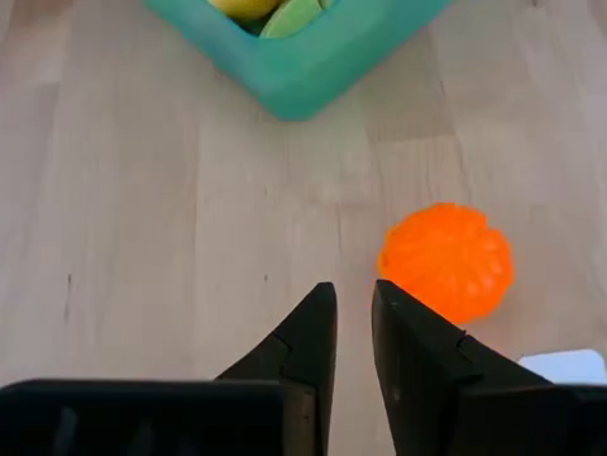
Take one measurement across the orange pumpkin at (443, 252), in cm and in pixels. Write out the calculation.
Actual size ≈ 4.8 cm
Edges: (399, 224), (503, 291)
Size in pixels = √((503 - 399)² + (291 - 224)²) = 124 px
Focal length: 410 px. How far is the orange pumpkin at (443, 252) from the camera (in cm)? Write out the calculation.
Depth = focal length × actual size / size in pixels = 410 × 4.8 / 124 = 15.9 cm
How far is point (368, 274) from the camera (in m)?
0.185
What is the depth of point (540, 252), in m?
0.178
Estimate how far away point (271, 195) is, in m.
0.213
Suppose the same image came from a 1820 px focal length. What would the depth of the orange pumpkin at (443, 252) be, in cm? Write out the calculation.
Depth = focal length × actual size / size in pixels = 1820 × 4.8 / 124 = 70.5 cm
